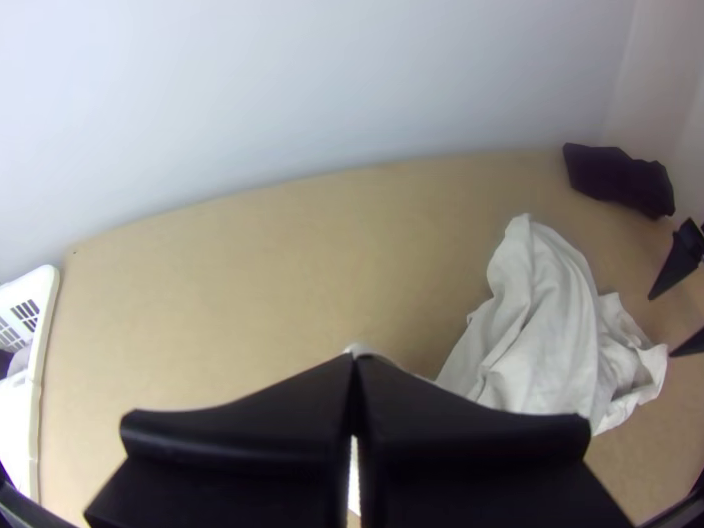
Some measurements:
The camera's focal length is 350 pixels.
farther one between the spot at pixel x=91, y=352 and the spot at pixel x=207, y=94 = the spot at pixel x=207, y=94
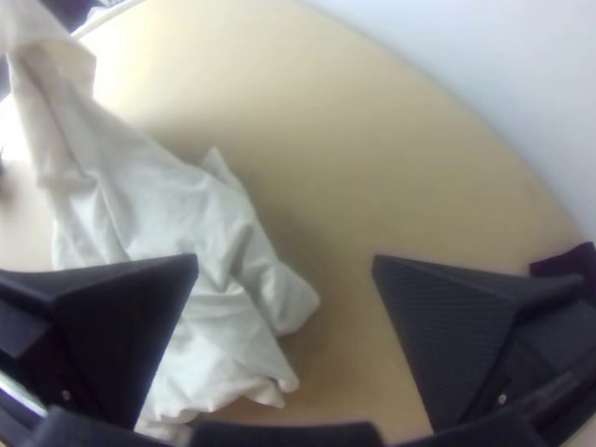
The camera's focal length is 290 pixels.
farther one between the spot at pixel x=205, y=161 and the spot at pixel x=165, y=385 = the spot at pixel x=205, y=161
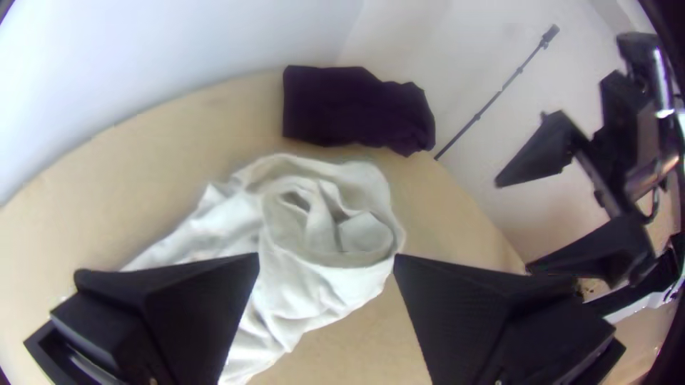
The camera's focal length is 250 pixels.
farther one between the spot at pixel x=364, y=62 and the spot at pixel x=255, y=264 = the spot at pixel x=364, y=62
